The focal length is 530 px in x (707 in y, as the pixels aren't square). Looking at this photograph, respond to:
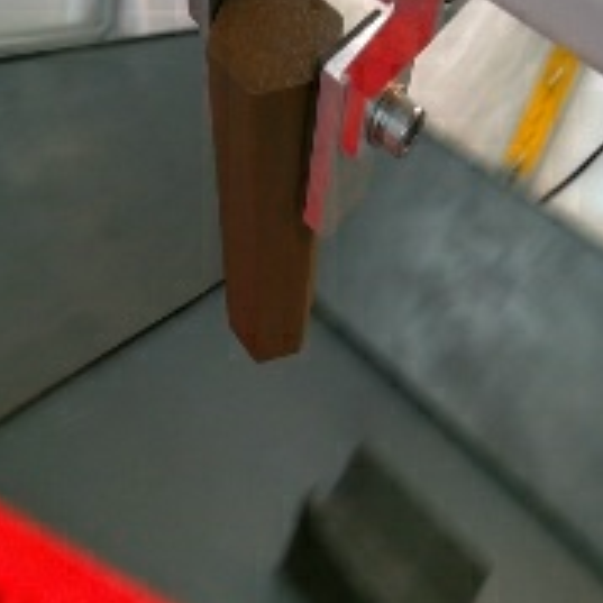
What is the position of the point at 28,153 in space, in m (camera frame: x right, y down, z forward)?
(-0.231, -0.094, 0.419)

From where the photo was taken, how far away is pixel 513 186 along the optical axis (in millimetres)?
593

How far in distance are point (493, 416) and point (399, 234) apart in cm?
17.2

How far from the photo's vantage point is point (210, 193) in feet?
1.88

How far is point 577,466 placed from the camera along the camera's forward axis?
522 mm

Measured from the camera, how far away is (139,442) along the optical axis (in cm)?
43.2

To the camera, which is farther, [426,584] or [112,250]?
[112,250]

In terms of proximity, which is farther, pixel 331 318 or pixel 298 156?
pixel 331 318

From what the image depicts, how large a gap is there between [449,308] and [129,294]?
33.0cm

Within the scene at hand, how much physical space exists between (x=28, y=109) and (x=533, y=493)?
527mm

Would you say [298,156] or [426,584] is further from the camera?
[426,584]

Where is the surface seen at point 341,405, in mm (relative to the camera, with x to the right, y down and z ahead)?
(39, 77, 533)

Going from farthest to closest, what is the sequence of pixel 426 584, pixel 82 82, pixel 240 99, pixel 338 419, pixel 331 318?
pixel 331 318
pixel 338 419
pixel 82 82
pixel 426 584
pixel 240 99

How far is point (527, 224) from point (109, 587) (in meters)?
0.48

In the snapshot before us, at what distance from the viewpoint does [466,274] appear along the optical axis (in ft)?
1.90

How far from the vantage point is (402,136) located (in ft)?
0.36

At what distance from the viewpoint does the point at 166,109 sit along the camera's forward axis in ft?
1.75

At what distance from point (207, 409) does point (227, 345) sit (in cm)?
7.1

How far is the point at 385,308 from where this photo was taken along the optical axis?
58.9 centimetres

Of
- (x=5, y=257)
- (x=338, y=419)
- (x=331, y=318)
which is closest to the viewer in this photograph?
(x=5, y=257)

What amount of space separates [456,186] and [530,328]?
0.14m

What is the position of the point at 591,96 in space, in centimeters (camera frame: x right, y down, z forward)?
(32.3, -17.4, 61.4)

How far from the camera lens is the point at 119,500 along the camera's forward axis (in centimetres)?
39.7
